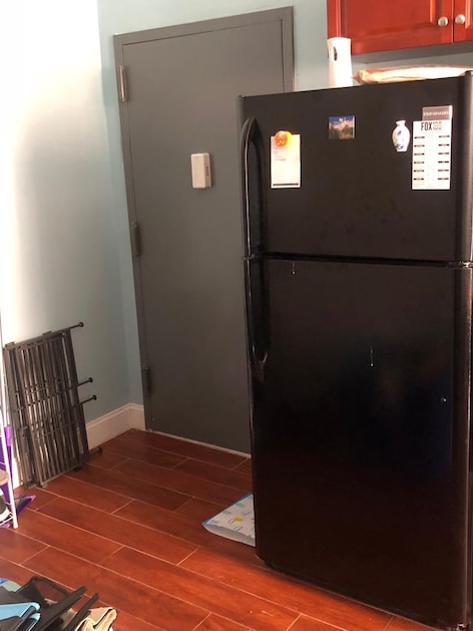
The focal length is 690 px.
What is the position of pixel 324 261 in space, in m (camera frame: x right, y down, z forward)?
(0.27, -0.17, 2.13)

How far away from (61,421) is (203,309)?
88 centimetres

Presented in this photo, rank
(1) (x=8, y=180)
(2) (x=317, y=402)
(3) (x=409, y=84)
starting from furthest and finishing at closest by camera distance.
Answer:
(1) (x=8, y=180) → (2) (x=317, y=402) → (3) (x=409, y=84)

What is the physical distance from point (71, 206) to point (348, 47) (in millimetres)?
1716

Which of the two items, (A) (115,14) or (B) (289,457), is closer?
(B) (289,457)

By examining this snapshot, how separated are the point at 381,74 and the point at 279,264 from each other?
651mm

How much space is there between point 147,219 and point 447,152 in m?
1.93

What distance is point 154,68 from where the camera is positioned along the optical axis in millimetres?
3264

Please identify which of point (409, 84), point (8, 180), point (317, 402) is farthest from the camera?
point (8, 180)

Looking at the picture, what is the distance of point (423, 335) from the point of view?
2002 mm

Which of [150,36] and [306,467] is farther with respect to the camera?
[150,36]

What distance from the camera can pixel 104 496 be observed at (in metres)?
3.17

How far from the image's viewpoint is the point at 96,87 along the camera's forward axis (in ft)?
11.3

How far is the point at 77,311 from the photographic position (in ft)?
11.5

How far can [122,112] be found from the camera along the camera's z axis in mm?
3431

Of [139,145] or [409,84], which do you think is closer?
[409,84]

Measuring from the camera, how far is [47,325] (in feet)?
11.1

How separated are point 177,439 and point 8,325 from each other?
1086 mm

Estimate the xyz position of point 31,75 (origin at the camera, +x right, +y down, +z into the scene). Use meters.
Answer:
(-0.94, -1.09, 3.14)

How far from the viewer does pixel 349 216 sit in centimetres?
205

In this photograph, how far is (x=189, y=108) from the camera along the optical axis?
126 inches

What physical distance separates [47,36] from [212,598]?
8.31 ft

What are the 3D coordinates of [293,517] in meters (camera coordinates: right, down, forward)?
(0.19, 0.69, 2.39)
